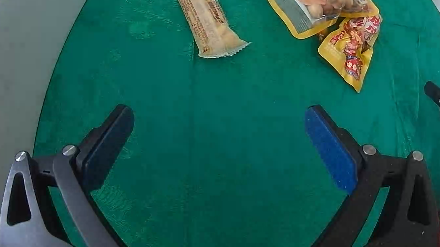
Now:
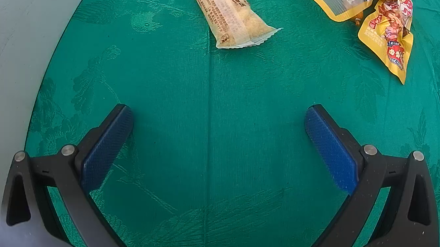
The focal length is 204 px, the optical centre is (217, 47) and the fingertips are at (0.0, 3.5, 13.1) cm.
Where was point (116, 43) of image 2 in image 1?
[117, 47]
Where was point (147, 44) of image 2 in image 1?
[143, 49]
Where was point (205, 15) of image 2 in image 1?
[191, 28]
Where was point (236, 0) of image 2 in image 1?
[216, 17]
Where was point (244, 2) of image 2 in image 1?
[223, 19]
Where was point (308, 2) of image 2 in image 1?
[277, 19]
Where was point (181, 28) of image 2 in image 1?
[171, 37]
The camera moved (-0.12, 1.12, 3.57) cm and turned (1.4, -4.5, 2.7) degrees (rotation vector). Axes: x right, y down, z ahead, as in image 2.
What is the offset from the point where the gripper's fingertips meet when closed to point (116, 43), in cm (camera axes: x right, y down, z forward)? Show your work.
Match in image 1: (117, 47)
Lens distortion: large, but it mostly cancels out here
Without the rotation = (117, 47) rotated by (-1.4, 4.5, -2.7) degrees = (136, 56)
Parallax in x = 136 - 116 = 20 px
Pixels from centre = 136 - 217 = -81 px
Depth = (focal length * move right - pixels from centre * move ahead) / parallax = (204 * (-0.12) - (-81) * 3.57) / 20 = (-24.48 - (-289.17)) / 20 = 264.69 / 20 = 13.2 cm
Right of the camera: about -7.2 cm
Down from the camera: about -0.3 cm
From the fingertips = (right, down, depth) - fingertips = (-7.2, -0.3, 13.2) - (0.0, 3.5, 13.1) = (-7.2, -3.8, 0.1) cm
Between the fingers? no
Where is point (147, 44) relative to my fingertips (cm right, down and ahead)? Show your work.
Match in image 1: (143, 49)
Lens distortion: too large to triangulate
Depth: about 13.9 cm
Right of the camera: about -5.0 cm
Down from the camera: about -0.2 cm
From the fingertips = (right, down, depth) - fingertips = (-5.0, -0.2, 13.9) - (0.0, 3.5, 13.1) = (-5.0, -3.7, 0.8) cm
Between the fingers? no
